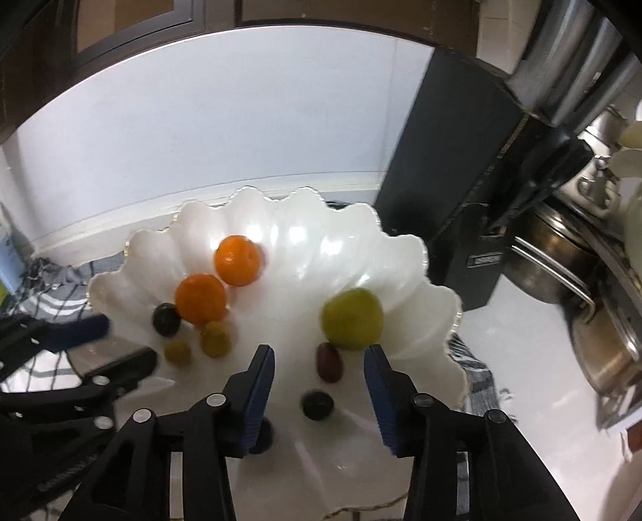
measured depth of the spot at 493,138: 11.5 cm.
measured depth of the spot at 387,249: 21.7 cm.
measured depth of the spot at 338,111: 26.2 cm.
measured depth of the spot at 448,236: 18.1 cm.
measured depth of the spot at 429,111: 17.0 cm.
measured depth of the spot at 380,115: 27.3 cm.
